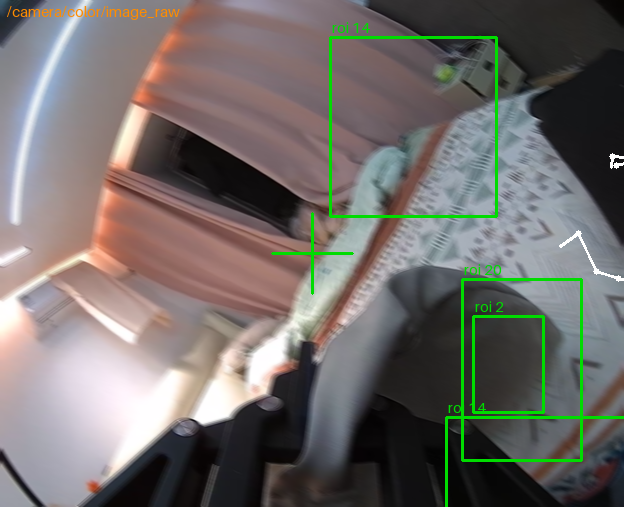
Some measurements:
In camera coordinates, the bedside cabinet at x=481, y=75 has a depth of 1.01 metres.
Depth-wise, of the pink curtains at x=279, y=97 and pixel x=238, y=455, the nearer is pixel x=238, y=455.
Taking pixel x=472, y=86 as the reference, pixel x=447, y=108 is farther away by 0.35 metres.
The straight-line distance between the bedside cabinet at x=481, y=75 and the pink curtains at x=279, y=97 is 1.18 metres.
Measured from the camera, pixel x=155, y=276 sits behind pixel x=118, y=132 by 0.47 metres.
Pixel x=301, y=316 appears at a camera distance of 1.53 metres.
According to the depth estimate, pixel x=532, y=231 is 0.32 metres from the camera.
